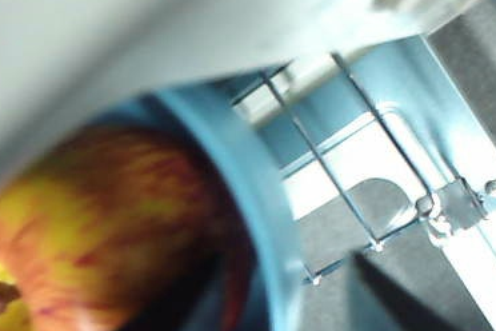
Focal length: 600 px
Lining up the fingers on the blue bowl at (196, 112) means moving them 1.8 centimetres to the left and 3.8 centimetres up.
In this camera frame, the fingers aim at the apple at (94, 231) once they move up.
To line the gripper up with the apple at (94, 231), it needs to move 3.9 centimetres to the left.
